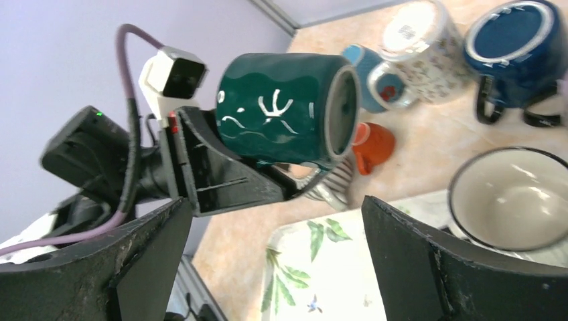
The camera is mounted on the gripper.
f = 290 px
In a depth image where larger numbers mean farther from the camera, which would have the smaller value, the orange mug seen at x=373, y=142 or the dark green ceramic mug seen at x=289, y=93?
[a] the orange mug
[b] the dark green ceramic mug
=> [b] the dark green ceramic mug
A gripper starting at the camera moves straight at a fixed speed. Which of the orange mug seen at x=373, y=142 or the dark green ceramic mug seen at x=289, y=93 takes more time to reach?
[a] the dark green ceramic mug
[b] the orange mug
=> [b] the orange mug
